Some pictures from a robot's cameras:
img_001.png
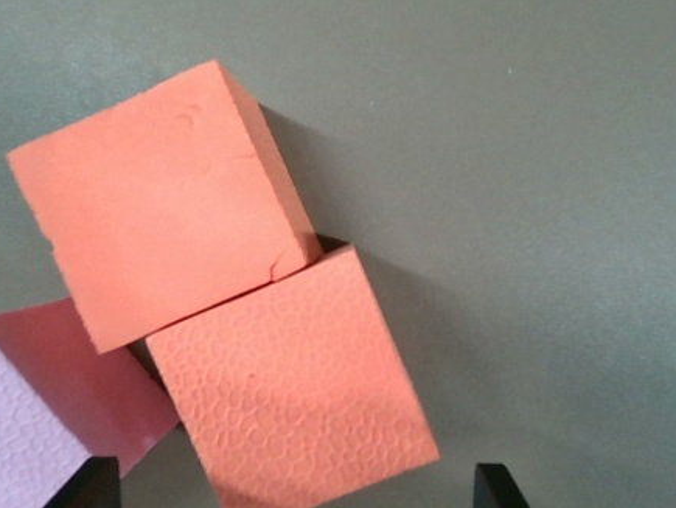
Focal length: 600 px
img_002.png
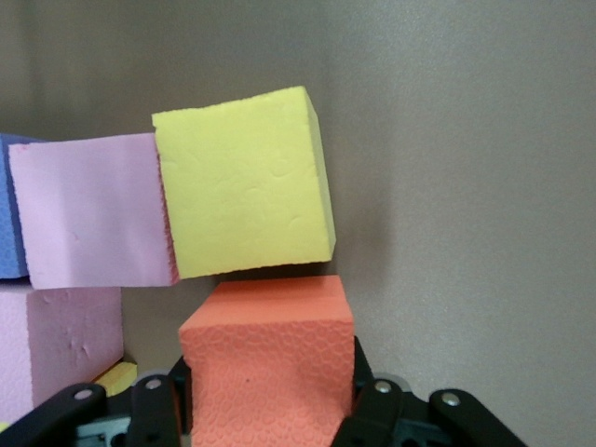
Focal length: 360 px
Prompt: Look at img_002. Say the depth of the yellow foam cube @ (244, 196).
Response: 132 millimeters

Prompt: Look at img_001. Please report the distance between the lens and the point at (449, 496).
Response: 218 millimeters

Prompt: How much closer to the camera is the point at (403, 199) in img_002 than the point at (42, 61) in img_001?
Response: 34 millimeters

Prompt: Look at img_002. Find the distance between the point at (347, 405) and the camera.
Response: 122 millimeters

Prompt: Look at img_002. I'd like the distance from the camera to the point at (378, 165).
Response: 183 millimeters

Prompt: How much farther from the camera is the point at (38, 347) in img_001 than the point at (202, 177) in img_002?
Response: 40 millimeters

